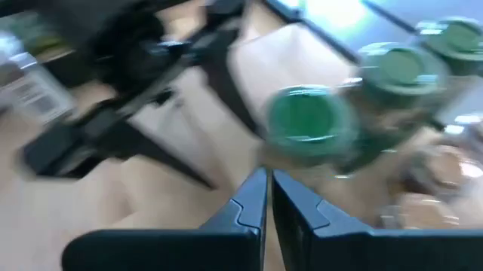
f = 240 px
Which way should the camera turn, right or left, for the green lid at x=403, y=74 to still be visible after whatever is at the centre of the current view has left the frame?
(A) left (B) right
B
Should a centred tool travel away from or towards the right side of the frame to grab the green-lidded spice jar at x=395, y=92?
(A) towards (B) away from
A
